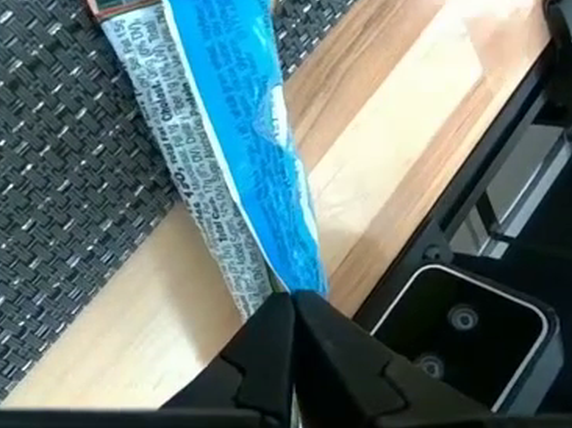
Sideways, where's the bright blue granola bar at (238, 146) compared to the fingertips? Report lengths in cm. Use a full sentence.
The left/right gap between the gripper fingers and the bright blue granola bar at (238, 146) measures 1.2 centimetres left.
how far forward along the tool axis is the bright blue granola bar at (238, 146) relative to the finger tips
Report lengths in cm. Use a full sentence.
The approach-axis offset between the TCP and the bright blue granola bar at (238, 146) is 1.1 centimetres.
vertical offset of the bright blue granola bar at (238, 146) from the tool axis in the gripper's frame? Report lengths in cm. Use a full sentence.
In the end effector frame, the vertical misalignment between the approach axis and the bright blue granola bar at (238, 146) is 3.5 centimetres up.
